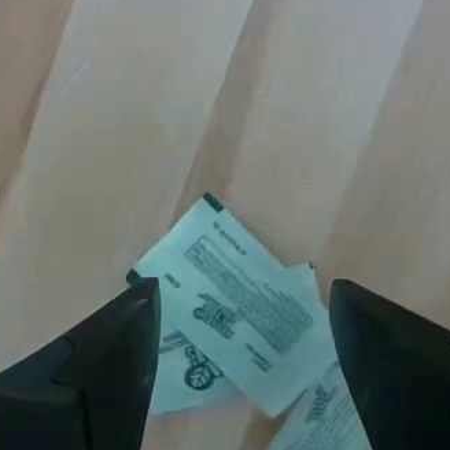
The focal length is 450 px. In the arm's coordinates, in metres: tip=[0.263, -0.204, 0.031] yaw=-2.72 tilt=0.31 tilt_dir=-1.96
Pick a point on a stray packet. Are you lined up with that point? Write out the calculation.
Stray packet: pixel (247, 312)
Going straight down, the gripper lands at: (224, 276)
Offset right in the image ≈ 0.007 m
Offset up in the image ≈ -0.012 m
Image right, in the arm's axes = (cos(yaw), sin(yaw)) = (cos(-2.72), sin(-2.72)) = (-0.912, -0.409)
Image up, in the arm's axes = (-sin(yaw), cos(yaw)) = (0.409, -0.912)
Move = offset right × image right + offset up × image up = 0.007 × (-0.912, -0.409) + (-0.012) × (0.409, -0.912) = (-0.011, 0.008) m
Goal = tip + move = (0.263, -0.204) + (-0.011, 0.008) = (0.252, -0.196) m
Distance to move = √((-0.011)² + 0.008²) = 0.014 m
Lined up (within 0.02 m)? 0.014 < 0.02, so yes
